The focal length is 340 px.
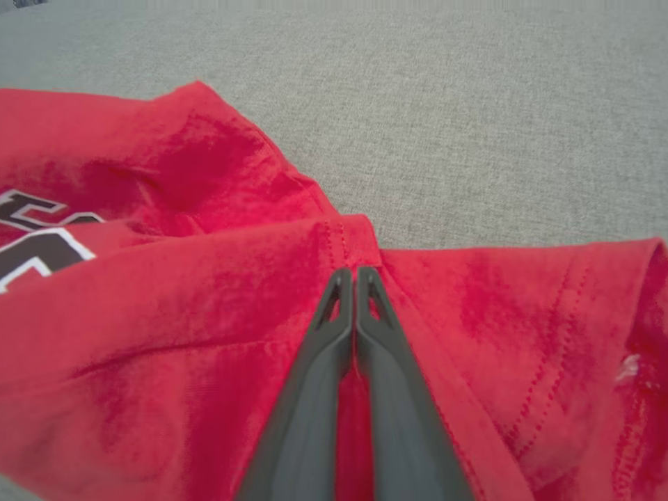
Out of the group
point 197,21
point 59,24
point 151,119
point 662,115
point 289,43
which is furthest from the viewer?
point 59,24

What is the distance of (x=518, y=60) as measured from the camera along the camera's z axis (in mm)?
195

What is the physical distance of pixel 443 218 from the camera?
148mm

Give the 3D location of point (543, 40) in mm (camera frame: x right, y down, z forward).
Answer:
(129, -130, 205)

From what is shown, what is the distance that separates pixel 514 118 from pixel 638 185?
2.47 inches

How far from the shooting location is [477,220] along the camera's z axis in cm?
14.5

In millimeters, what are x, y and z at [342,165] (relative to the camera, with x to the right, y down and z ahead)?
(4, -42, 171)

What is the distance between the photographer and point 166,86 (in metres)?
0.23

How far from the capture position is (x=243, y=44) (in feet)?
0.81

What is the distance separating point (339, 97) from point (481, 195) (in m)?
0.10

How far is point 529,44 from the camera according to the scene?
204 millimetres

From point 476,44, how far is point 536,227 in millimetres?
137

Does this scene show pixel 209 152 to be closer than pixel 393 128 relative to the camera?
Yes

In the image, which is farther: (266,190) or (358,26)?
(358,26)

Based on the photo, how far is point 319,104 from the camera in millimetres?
196

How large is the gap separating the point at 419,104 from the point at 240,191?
0.11 m

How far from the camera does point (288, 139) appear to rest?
185mm
